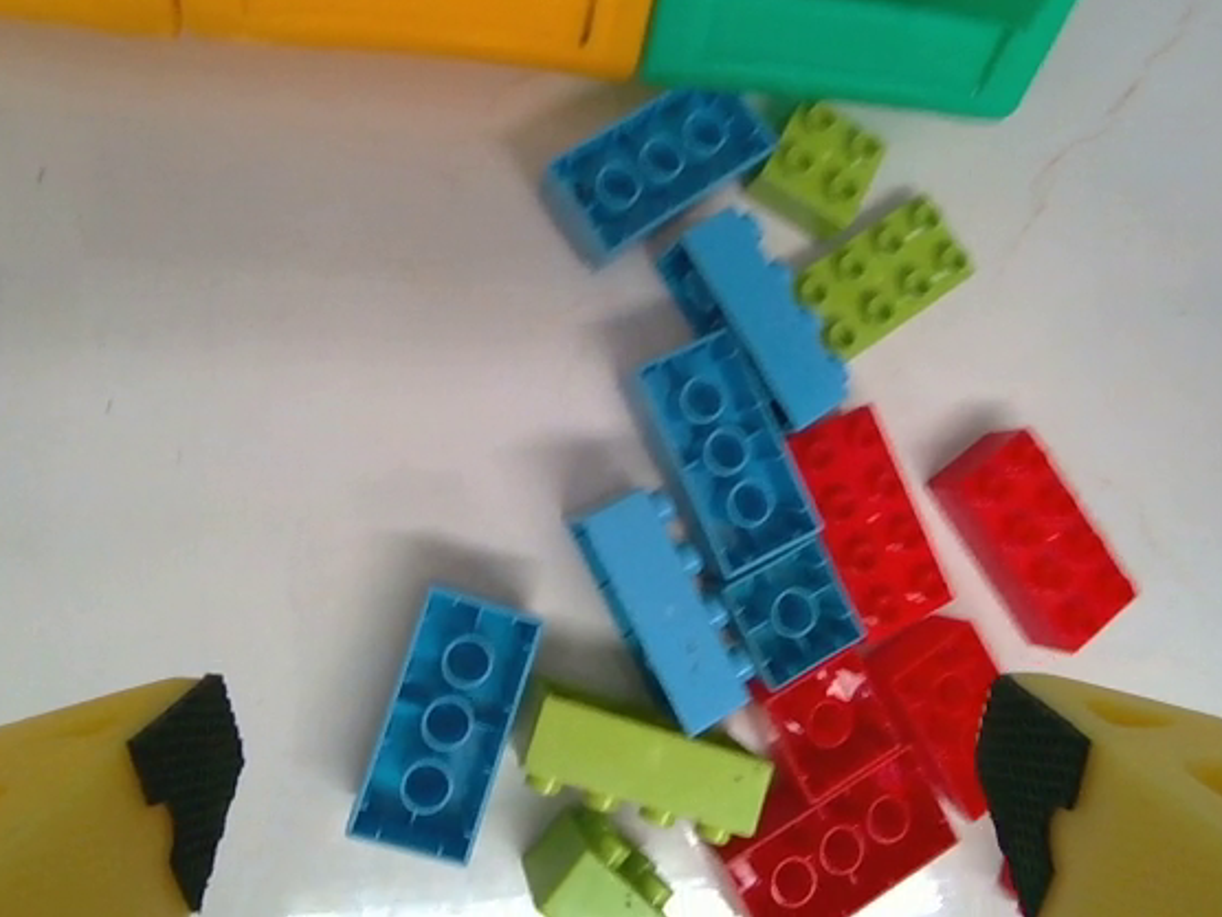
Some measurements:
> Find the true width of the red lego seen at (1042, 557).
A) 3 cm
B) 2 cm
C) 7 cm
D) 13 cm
A) 3 cm
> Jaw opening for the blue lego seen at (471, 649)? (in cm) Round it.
3 cm
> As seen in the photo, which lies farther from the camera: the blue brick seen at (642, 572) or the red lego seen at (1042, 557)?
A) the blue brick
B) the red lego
B) the red lego
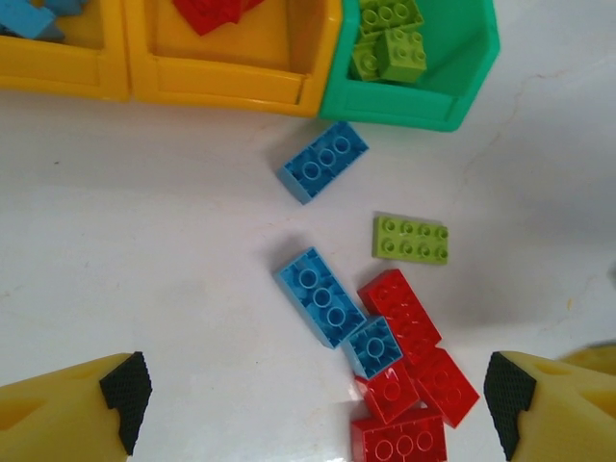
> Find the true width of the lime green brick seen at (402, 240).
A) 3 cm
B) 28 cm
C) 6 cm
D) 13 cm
A) 3 cm
